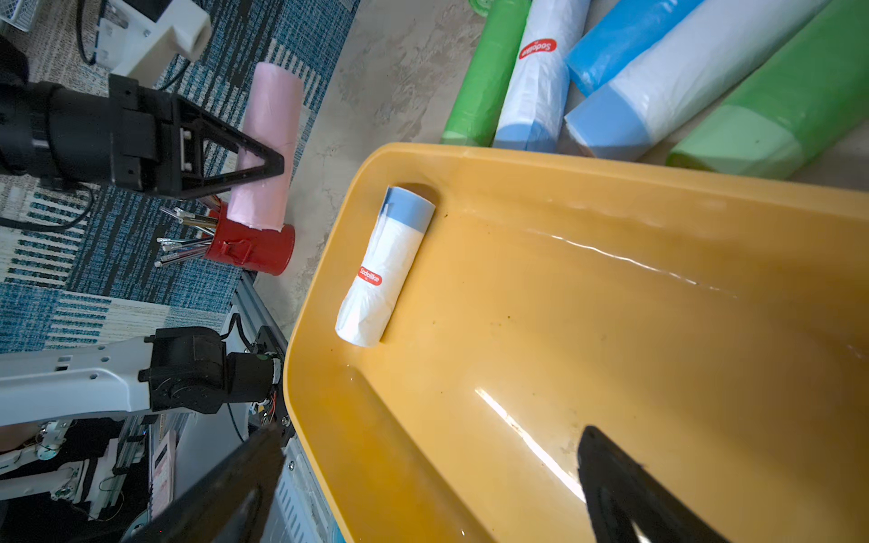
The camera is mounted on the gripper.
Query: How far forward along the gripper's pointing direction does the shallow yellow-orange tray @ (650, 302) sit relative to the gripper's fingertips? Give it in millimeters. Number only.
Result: 90
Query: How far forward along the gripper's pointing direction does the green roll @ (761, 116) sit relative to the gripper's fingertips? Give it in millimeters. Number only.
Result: 88
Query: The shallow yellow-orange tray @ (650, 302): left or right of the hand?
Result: right
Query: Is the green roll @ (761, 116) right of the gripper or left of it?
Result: right
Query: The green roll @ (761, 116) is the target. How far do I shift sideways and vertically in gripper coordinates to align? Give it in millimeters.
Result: 148 to the right, 85 up
